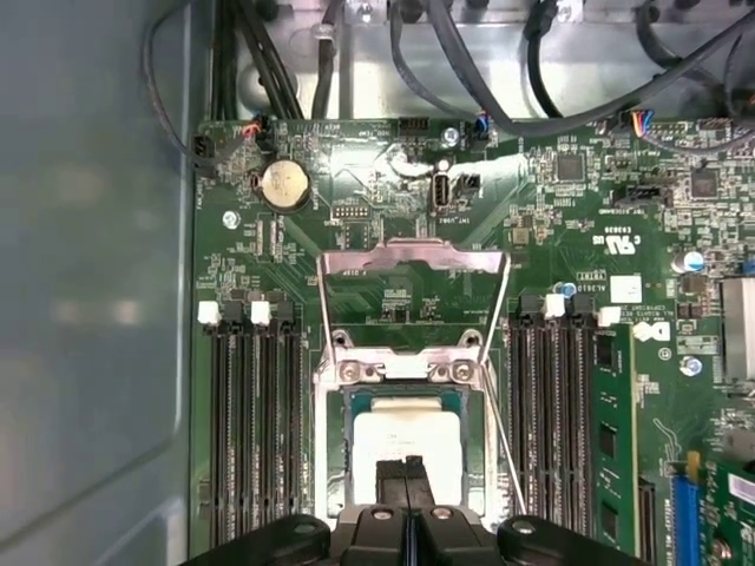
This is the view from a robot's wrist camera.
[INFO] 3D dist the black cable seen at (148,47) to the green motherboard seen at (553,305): 17.5 centimetres.
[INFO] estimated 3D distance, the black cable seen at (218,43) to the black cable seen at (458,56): 13.0 centimetres.
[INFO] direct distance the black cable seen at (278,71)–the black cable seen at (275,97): 1.3 centimetres.
